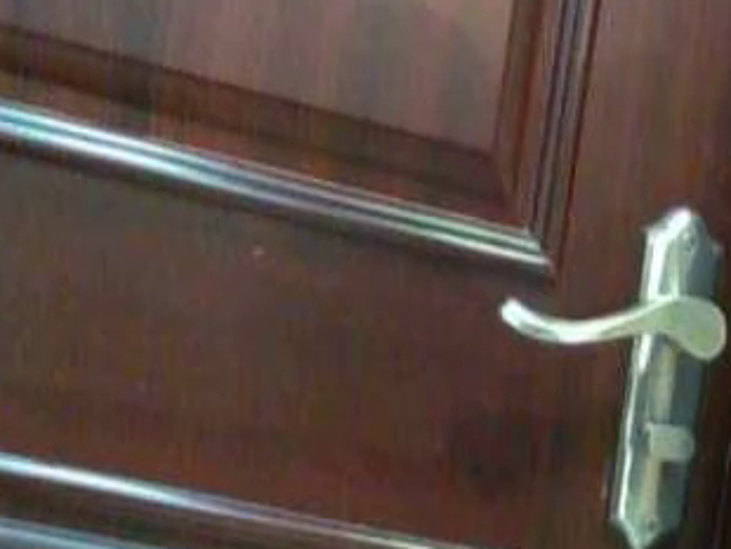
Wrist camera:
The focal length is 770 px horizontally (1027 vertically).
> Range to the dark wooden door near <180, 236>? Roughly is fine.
The depth is 17 inches.
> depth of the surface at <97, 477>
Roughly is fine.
17 inches from the camera.
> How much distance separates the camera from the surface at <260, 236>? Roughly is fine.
Somewhere near 16 inches.
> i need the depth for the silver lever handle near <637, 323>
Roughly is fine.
Approximately 14 inches.
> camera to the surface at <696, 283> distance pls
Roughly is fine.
The depth is 16 inches.
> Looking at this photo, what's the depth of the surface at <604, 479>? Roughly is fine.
Approximately 16 inches.
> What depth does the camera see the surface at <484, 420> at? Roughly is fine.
About 16 inches.
